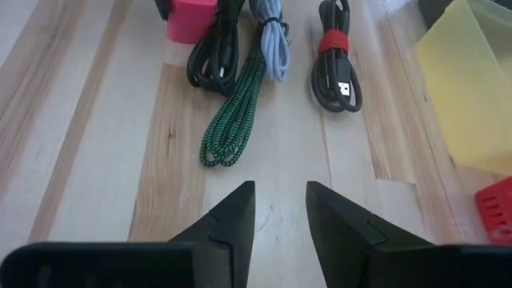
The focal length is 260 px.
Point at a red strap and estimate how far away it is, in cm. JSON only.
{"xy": [334, 40], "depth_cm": 23.3}
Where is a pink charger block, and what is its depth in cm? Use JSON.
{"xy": [193, 12], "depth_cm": 18.4}
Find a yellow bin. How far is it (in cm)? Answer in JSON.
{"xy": [465, 46], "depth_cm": 25.8}
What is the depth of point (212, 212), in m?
0.075
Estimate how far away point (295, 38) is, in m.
0.258
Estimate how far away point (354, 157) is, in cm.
21.8
